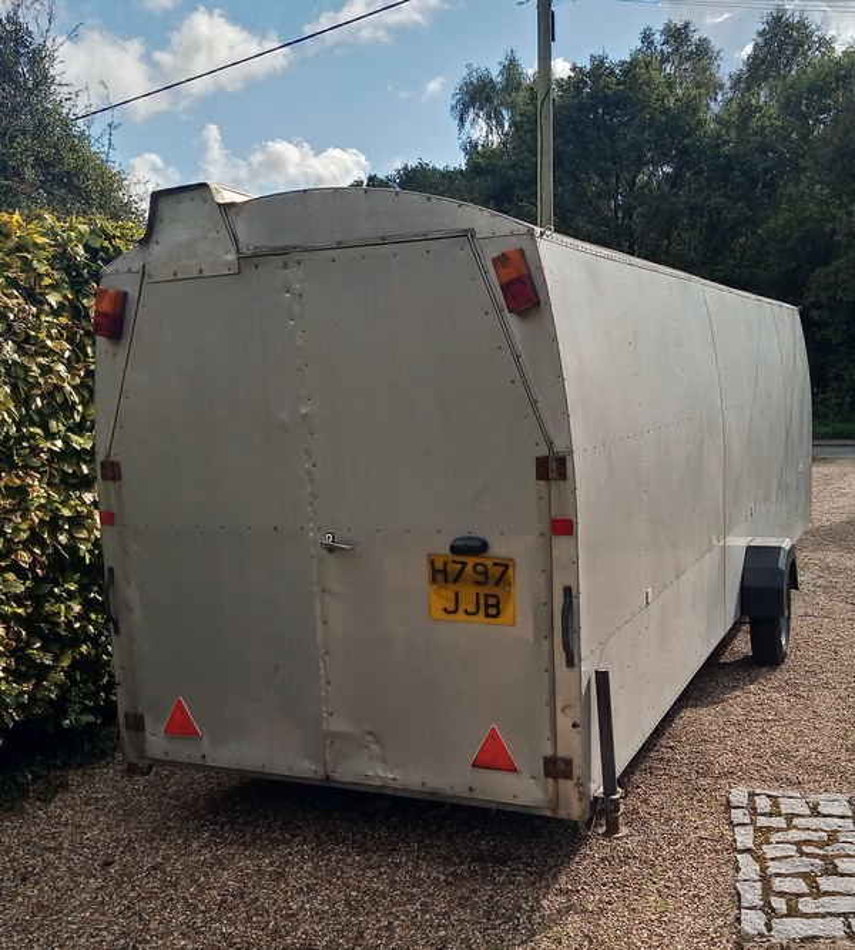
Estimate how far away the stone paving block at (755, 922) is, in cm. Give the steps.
Endpoints: (740, 922), (766, 922)
Physical span ≈ 10.0 cm
Span in the image = 766 - 740 = 26 px
Focal length ≈ 920 px
Distance = focal length × physical span / span in the image = 920 × 10.0 / 26 = 353.8 cm
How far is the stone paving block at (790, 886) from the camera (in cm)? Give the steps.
Endpoints: (772, 887), (808, 887)
Physical span ≈ 14.7 cm
Span in the image = 808 - 772 = 36 px
Distance = focal length × physical span / span in the image = 920 × 14.7 / 36 = 375.7 cm
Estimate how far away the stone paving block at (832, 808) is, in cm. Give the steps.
Endpoints: (817, 806), (853, 808)
Physical span ≈ 17.2 cm
Span in the image = √((853 - 817)² + (808 - 806)²) = 36 px
Distance = focal length × physical span / span in the image = 920 × 17.2 / 36 = 439.6 cm
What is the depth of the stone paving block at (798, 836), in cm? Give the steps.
Endpoints: (770, 836), (827, 836)
Physical span ≈ 25.9 cm
Span in the image = 827 - 770 = 57 px
Distance = focal length × physical span / span in the image = 920 × 25.9 / 57 = 418.0 cm
